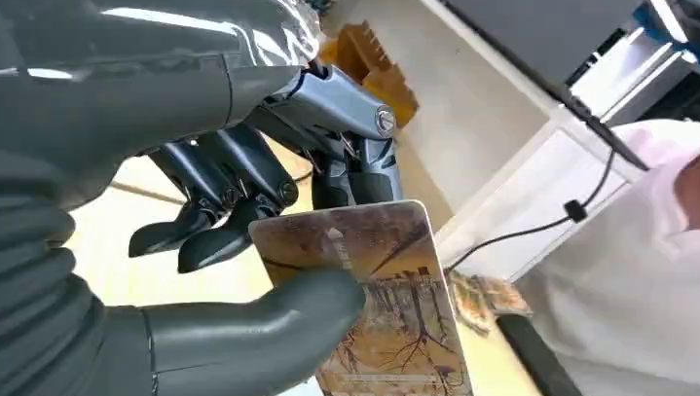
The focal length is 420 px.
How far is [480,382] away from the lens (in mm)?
424

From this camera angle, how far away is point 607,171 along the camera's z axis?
45.6 cm

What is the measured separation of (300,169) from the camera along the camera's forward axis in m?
0.494

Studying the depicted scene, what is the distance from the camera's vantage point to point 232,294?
1.026 ft

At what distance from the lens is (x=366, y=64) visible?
0.822m

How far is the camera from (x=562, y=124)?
0.420 metres
